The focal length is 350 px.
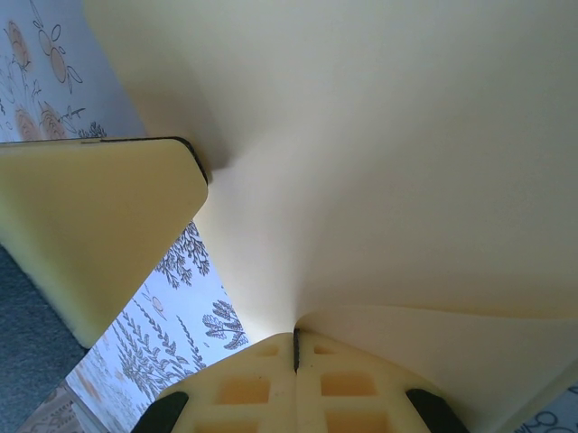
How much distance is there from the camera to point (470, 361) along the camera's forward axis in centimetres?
6.3

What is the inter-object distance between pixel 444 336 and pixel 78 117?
147 mm

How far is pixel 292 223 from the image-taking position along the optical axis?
0.08 metres

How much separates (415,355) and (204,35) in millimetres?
81

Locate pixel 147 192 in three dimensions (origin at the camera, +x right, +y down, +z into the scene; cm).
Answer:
(-2.8, -0.5, 6.9)

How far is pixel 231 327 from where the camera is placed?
11.8cm

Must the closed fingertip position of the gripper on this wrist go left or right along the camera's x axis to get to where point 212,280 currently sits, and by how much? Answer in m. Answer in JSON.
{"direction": "left", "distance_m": 0.027}

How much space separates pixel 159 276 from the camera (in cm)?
14.1

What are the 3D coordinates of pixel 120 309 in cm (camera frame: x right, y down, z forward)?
(-3.0, 1.7, 6.2)

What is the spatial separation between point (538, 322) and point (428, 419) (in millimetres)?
22

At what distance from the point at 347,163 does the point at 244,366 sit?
0.05m

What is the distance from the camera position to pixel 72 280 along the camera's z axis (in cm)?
5.6

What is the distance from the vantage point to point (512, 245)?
0.05 m

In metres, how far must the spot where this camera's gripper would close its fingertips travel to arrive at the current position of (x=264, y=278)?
0.02

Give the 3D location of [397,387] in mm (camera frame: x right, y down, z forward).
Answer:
(19, 31, 63)

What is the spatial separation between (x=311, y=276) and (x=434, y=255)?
31mm

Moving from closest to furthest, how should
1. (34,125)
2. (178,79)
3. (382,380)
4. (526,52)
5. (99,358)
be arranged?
(526,52) < (382,380) < (178,79) < (34,125) < (99,358)

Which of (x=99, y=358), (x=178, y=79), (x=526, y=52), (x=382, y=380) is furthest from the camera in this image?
(x=99, y=358)

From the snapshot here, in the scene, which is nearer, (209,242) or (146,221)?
(146,221)

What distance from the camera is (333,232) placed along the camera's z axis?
7.3 centimetres

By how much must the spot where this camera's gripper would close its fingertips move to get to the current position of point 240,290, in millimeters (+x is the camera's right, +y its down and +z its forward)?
(-16, -13, 12)

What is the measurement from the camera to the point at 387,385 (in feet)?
0.21

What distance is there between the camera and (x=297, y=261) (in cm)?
8.4

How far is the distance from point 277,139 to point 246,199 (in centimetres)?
2.0

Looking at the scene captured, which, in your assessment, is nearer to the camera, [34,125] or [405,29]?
[405,29]

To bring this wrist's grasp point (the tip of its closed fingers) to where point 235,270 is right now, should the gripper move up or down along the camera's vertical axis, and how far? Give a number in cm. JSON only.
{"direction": "up", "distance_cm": 2.0}

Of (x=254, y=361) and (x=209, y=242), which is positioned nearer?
(x=254, y=361)
